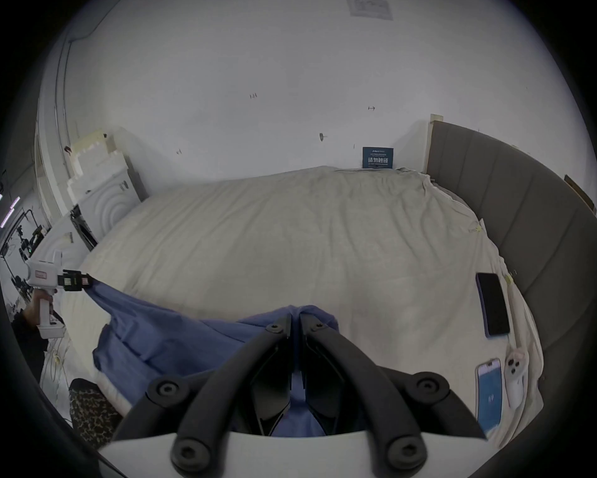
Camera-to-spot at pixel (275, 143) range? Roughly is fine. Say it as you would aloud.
ninety centimetres
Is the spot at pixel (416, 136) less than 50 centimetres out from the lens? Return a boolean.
false
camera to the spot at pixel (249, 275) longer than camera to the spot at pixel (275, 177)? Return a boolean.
false
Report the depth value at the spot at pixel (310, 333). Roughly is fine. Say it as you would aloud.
eight centimetres
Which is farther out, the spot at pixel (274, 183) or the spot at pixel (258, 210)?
the spot at pixel (274, 183)
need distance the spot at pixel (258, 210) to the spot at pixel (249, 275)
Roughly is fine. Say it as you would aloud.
thirty centimetres
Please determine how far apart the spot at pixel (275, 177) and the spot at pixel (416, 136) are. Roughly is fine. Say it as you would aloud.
eighty-two centimetres
